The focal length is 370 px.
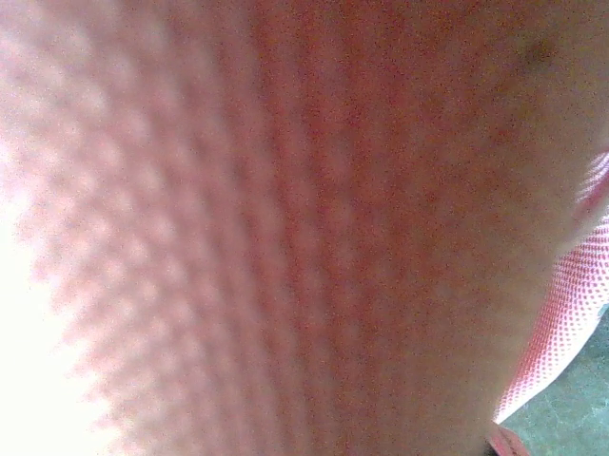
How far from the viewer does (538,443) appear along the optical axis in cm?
32.3

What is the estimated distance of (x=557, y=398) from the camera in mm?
287

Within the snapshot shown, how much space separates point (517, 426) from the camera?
0.348m

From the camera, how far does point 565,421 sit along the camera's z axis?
0.284m
